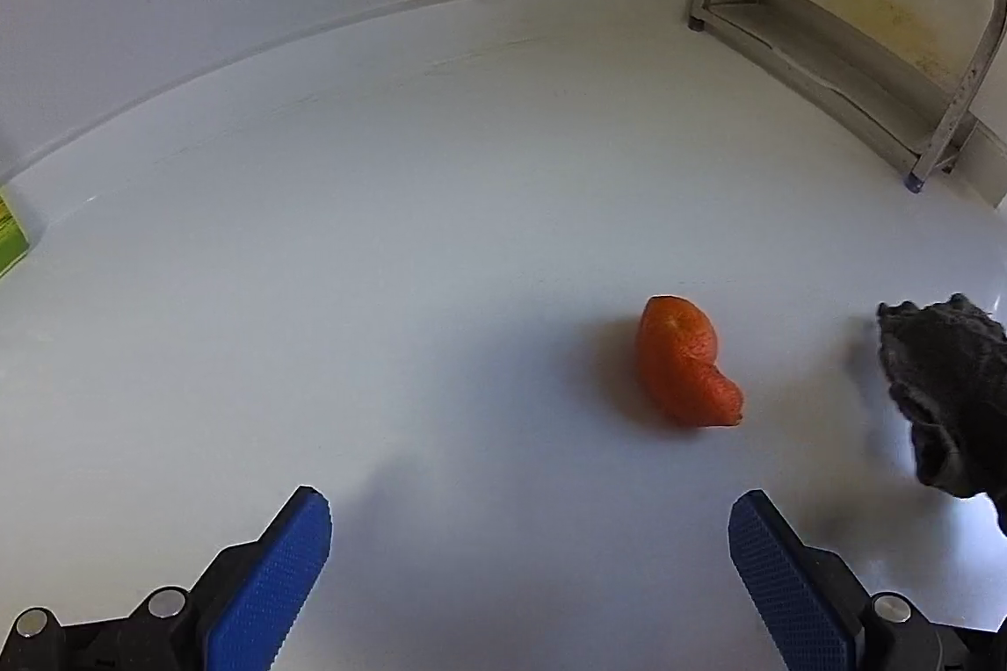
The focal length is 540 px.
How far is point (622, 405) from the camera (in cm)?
17.4
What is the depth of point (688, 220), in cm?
22.6
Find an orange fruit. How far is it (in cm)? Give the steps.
Location: (674, 351)
Edges: (652, 297), (708, 425)
Apparent size = √((708 − 652)² + (425 − 297)²) = 140 px
True size ≈ 4.6 cm
Depth = focal length × true size ÷ apparent size = 540 × 4.6 ÷ 140 = 17.7 cm
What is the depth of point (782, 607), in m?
0.082
